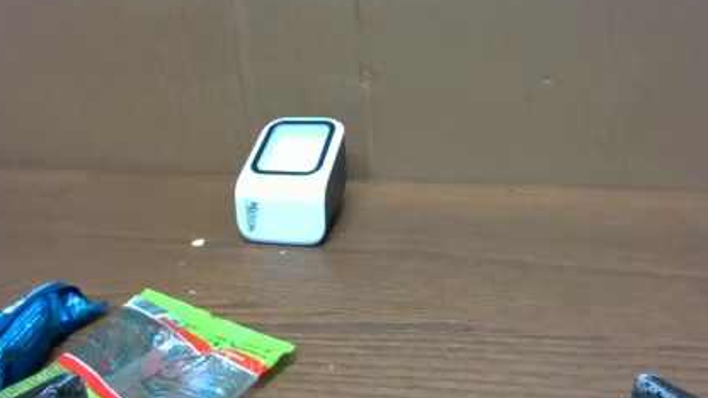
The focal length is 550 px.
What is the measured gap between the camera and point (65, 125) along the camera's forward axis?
0.760m

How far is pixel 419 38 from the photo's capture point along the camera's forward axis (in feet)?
1.950

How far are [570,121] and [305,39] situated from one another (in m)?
0.305

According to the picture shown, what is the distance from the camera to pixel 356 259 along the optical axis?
50.0cm

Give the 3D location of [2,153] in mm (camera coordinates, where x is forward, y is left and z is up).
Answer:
(812, 520, 67)

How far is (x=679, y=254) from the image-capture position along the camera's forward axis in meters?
0.472

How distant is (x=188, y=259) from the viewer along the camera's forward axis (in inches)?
20.54

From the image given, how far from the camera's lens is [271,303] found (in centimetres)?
44.8

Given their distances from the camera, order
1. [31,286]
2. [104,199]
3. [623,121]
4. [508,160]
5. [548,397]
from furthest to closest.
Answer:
[104,199], [508,160], [623,121], [31,286], [548,397]

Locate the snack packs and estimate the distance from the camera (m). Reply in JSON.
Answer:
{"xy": [155, 383], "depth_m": 0.344}

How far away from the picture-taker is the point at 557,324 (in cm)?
39.8

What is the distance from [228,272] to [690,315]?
37.0 centimetres

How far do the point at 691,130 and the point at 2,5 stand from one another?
0.833 metres

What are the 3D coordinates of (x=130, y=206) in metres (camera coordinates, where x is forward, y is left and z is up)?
(0.645, 0.262, -0.009)

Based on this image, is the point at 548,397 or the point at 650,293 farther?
the point at 650,293

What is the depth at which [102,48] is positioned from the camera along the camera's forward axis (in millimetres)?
696

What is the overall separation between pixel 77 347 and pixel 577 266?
1.283ft

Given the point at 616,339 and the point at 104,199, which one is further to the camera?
the point at 104,199
